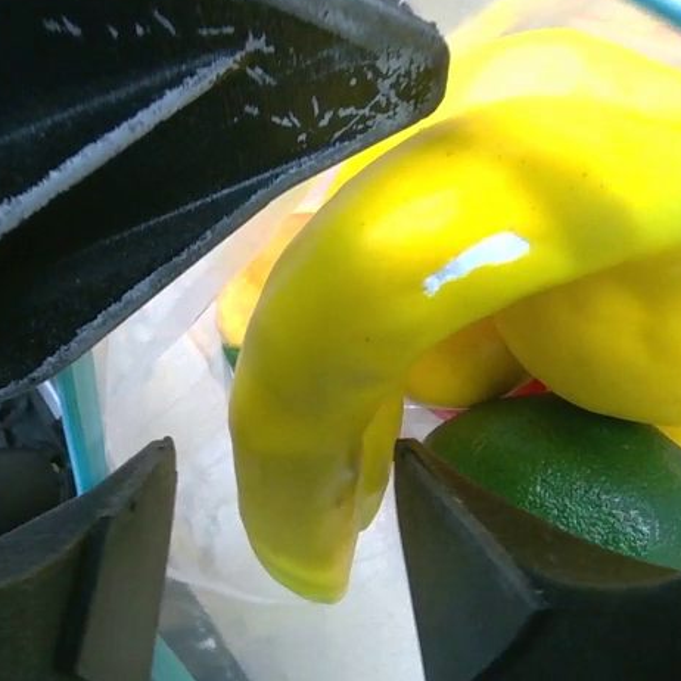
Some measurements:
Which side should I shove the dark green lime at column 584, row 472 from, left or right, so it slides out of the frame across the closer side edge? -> Left.
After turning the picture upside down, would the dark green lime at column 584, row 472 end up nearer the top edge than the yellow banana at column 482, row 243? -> Yes.
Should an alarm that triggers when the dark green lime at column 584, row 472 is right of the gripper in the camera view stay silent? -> No.
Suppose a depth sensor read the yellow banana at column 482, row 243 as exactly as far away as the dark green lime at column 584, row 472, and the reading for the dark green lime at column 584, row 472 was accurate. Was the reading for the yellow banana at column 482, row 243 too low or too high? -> Too high.
